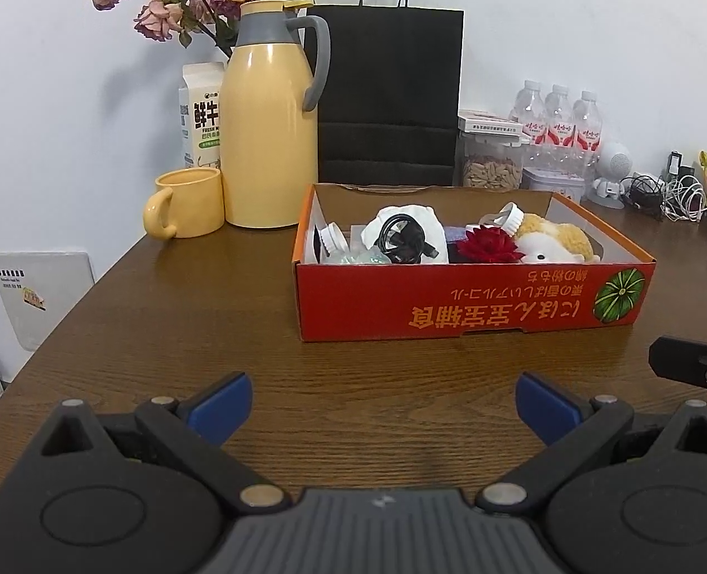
(1) Taking the red cardboard box at <471, 302> as the reference, how far behind it is the spot at pixel <85, 39> in depth?
[A] 21.1 cm
[B] 46.2 cm
[C] 68.3 cm
[D] 31.2 cm
Solution: D
(2) Is the wooden bench at <110, 324> nearer the camera than the spot at pixel <312, 41>, or is it the reverse?
[A] the wooden bench at <110, 324>
[B] the spot at pixel <312, 41>
Solution: A
(3) How much further away from here is the spot at pixel <151, 102> than the spot at pixel <350, 9>?
[A] 15.7 cm
[B] 31.6 cm
Solution: A
(4) Which is nearer to the camera, would you say: the spot at pixel <135, 297> or the spot at pixel <253, 84>?
[A] the spot at pixel <253, 84>
[B] the spot at pixel <135, 297>
Solution: B
(5) Give me the range from the camera to the spot at pixel <612, 363>.
[A] 14.7 cm
[B] 30.1 cm
Solution: B
(6) Please give distance of the spot at pixel <253, 84> from the wooden bench at <110, 324>.
[A] 159.6 cm
[B] 72.9 cm
[C] 15.2 cm
[D] 33.3 cm
Solution: D
(7) Let me check the distance from the spot at pixel <350, 9> to the red cardboard box at <471, 302>.
[A] 32.2 cm
[B] 52.0 cm
Solution: B
